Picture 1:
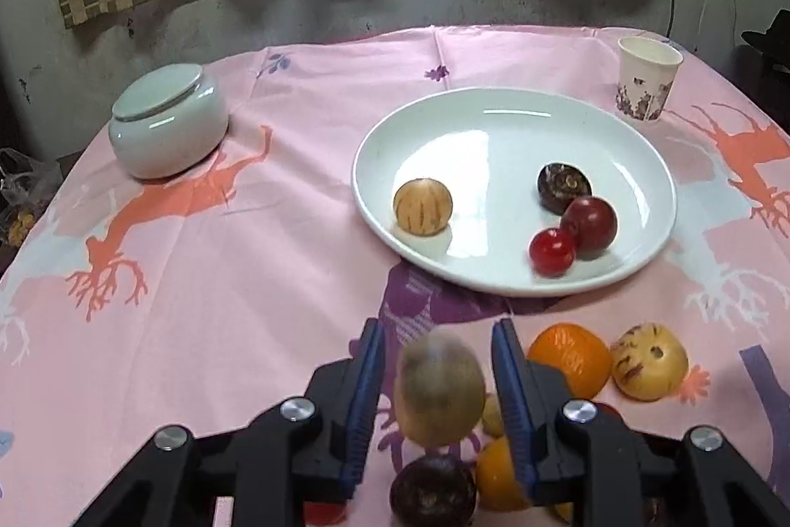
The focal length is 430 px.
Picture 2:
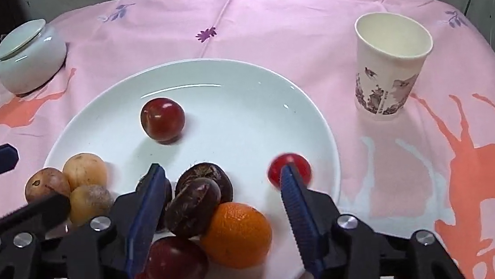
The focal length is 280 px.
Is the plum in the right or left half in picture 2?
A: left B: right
A
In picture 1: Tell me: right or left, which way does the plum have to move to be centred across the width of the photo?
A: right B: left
B
